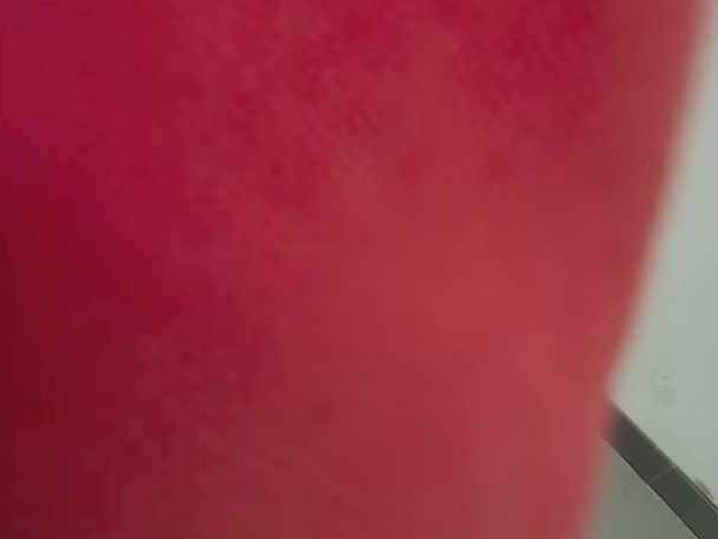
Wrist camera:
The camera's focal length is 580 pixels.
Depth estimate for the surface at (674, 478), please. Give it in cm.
Around 70.3 centimetres.

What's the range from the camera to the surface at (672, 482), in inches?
Around 27.7 inches.

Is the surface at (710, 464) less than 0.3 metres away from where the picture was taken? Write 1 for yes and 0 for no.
0

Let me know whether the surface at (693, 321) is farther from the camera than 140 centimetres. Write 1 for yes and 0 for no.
0

